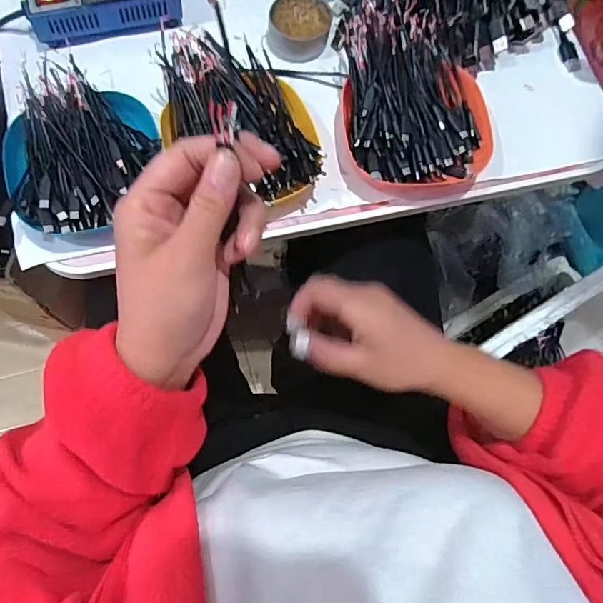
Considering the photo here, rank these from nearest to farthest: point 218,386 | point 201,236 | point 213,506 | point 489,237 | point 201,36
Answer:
point 201,236
point 213,506
point 201,36
point 218,386
point 489,237

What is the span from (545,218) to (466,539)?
690 millimetres

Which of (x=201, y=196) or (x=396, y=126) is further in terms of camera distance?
(x=396, y=126)

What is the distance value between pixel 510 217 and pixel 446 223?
124 mm

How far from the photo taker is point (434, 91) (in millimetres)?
476

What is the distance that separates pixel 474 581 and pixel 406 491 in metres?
0.06

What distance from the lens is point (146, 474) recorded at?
0.26 m

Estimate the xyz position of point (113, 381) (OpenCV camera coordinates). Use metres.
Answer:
(-0.098, 0.042, 0.240)

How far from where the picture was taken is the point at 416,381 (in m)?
0.37

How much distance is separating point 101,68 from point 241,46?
143mm

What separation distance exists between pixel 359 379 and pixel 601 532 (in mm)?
165

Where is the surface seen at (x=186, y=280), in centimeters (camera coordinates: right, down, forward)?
(-5.8, -1.0, 23.6)

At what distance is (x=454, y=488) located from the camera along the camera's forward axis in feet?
0.96

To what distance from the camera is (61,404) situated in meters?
0.23

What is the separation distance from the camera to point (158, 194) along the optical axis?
241mm

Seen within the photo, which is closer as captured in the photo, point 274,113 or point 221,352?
point 274,113

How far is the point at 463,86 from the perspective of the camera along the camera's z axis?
1.614 ft

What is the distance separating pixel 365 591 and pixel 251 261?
68.5 centimetres

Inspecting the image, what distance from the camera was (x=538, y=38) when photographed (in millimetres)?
555

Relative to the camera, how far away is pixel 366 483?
0.987 feet

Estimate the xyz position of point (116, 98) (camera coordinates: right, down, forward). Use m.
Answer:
(-0.171, -0.187, 0.436)

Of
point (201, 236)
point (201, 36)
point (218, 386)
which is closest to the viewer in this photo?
point (201, 236)

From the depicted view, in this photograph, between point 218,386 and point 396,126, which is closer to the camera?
point 396,126
